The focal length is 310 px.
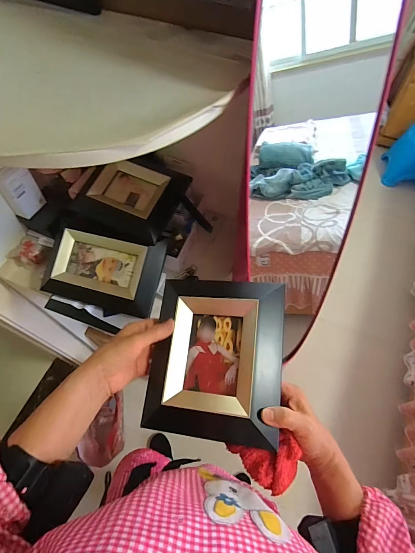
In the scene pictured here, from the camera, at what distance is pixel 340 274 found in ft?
6.381

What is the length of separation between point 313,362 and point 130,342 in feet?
6.167

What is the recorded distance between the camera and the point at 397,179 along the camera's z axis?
184.7 cm

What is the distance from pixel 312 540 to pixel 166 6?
2.257 ft

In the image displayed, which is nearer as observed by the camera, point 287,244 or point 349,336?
point 287,244

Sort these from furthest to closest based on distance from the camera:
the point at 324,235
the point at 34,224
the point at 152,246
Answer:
1. the point at 324,235
2. the point at 34,224
3. the point at 152,246

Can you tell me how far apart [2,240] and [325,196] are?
1.404 m

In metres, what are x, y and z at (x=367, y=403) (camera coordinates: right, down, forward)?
(0.875, 0.696, 1.704)

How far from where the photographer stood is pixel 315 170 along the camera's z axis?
63.64 inches

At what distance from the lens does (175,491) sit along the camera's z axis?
29.0 centimetres

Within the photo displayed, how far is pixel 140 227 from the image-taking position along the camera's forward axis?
2.020ft

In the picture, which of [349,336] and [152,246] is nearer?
[152,246]

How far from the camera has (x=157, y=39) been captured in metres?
0.427

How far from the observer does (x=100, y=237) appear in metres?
0.667

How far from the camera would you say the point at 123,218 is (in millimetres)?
638

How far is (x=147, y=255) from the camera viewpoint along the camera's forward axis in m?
0.627

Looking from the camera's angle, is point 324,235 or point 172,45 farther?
point 324,235

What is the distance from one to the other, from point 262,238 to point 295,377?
1.110 m

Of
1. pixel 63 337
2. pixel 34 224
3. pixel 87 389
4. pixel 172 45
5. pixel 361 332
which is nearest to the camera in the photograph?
pixel 87 389

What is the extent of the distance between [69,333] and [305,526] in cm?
90.7

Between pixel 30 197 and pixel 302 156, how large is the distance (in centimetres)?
156.3

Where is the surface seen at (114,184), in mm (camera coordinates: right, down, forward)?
(-199, -195, 662)

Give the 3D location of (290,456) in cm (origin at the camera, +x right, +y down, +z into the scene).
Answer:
(9.7, 21.0, 36.2)
